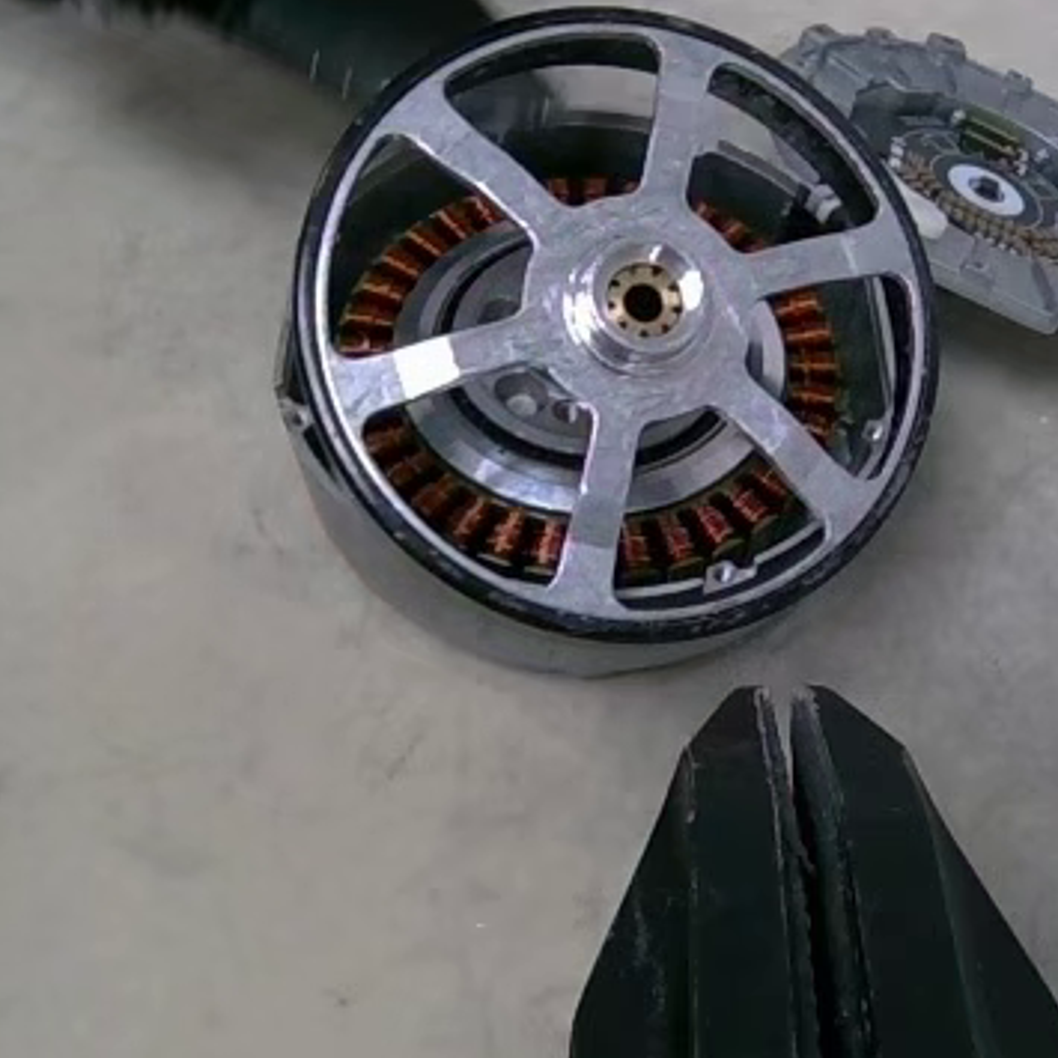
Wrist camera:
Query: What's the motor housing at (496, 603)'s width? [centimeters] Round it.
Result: 9 centimeters.
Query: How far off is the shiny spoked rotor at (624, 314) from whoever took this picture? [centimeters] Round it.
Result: 17 centimeters.
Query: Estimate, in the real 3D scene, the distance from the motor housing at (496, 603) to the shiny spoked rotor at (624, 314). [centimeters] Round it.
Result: 5 centimeters.
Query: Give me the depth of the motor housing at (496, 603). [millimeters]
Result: 154 millimeters.
